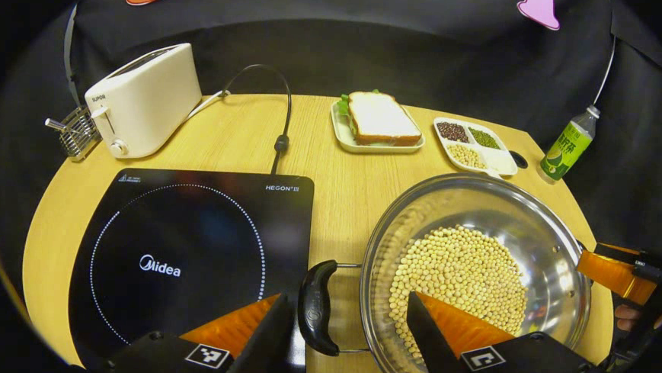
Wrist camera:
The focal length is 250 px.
Q: Checking: how far is the black induction cooktop at column 191, row 252 from my camera right now?
1: 247 mm 2: 168 mm
A: 2
Q: Depth estimate for pixel column 193, row 307, please.
1: 135 mm 2: 207 mm 3: 88 mm 4: 57 mm
A: 1
Q: Camera-to-pixel column 521, row 207 range?
1: 279 mm 2: 394 mm 3: 198 mm
A: 3
Q: what is the distance from camera to pixel column 153, row 162 minus the distance to pixel column 511, row 287
1: 286 mm 2: 185 mm 3: 441 mm 4: 120 mm
A: 4
Q: Is it the steel pot at column 534, row 245 or the sandwich plate at column 378, row 120 that's farther from the camera?
1: the steel pot 2: the sandwich plate
A: 2
